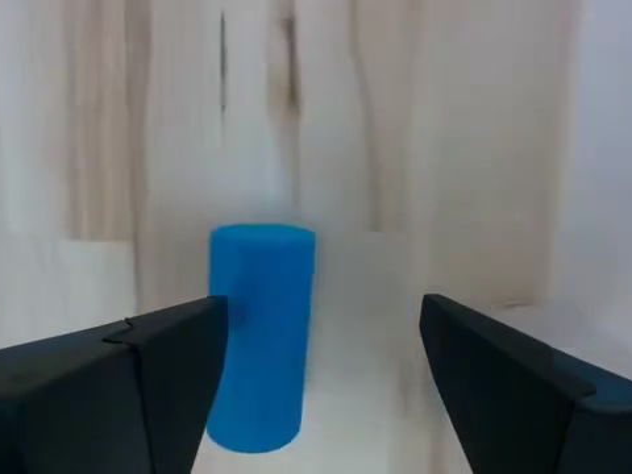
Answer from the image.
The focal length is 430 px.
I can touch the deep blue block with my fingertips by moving 1.6 cm to the left, 1.7 cm up and 0.2 cm forward.
